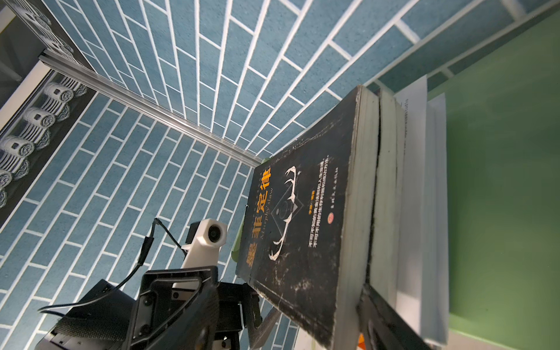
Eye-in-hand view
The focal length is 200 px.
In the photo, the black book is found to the right of the gripper.
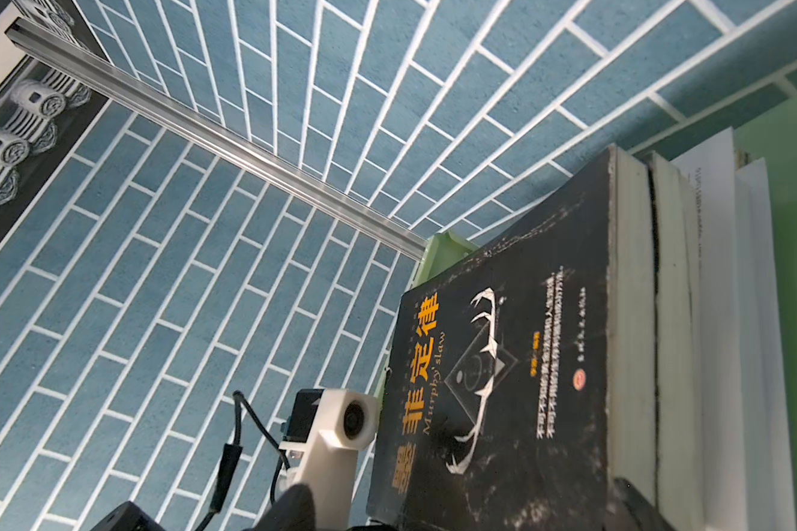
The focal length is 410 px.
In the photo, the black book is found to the right of the gripper.
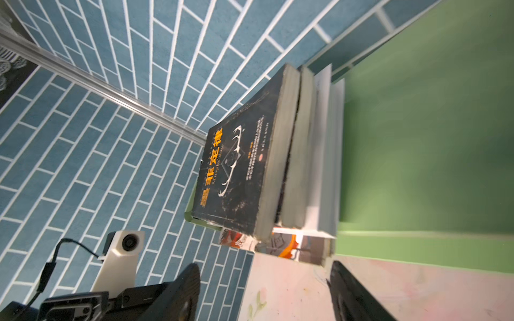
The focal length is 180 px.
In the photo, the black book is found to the left of the gripper.
